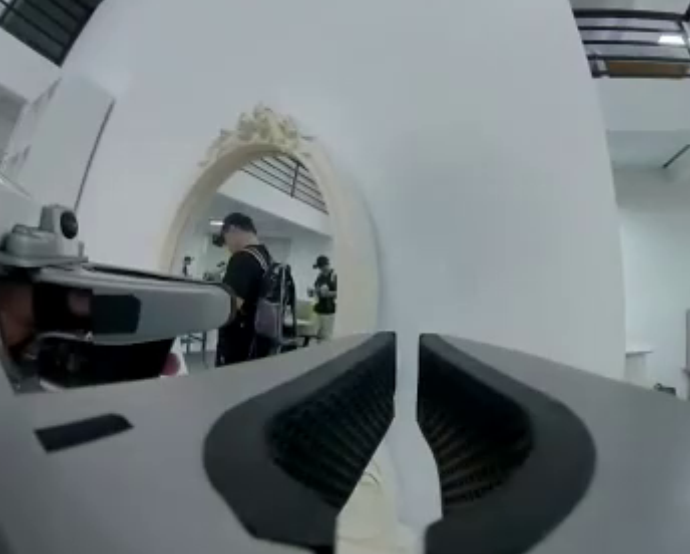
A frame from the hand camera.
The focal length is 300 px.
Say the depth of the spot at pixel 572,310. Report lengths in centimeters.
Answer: 36.9cm.
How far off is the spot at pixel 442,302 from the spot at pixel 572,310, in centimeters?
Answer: 19.6cm.
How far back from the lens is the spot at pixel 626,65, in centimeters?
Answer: 135.3cm.
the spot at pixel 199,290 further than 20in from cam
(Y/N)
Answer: N.
